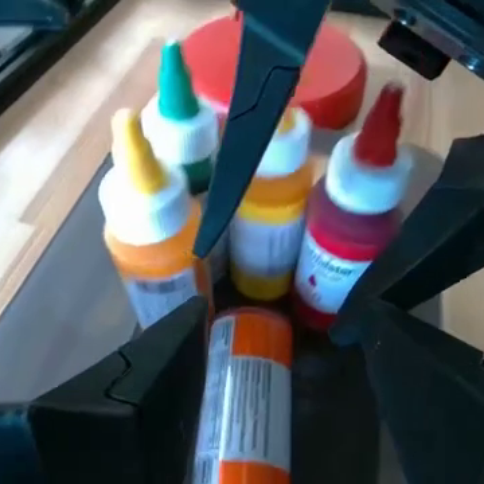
For the fingers to line up with the orange-labelled bottle at (x=245, y=391), the hand should shift 0.5 inches to the left.
Moving straight along its axis, the tool tip reaches the level of the orange-labelled bottle at (x=245, y=391) after 1.3 inches.
In image space, the end effector points at the orange-labelled bottle at (x=245, y=391) after moving down.
